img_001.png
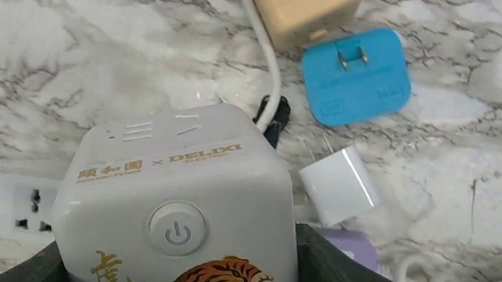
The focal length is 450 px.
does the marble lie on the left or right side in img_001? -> left
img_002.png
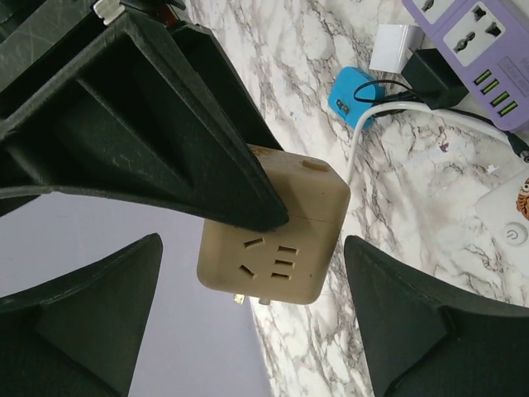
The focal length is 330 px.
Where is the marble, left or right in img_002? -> right
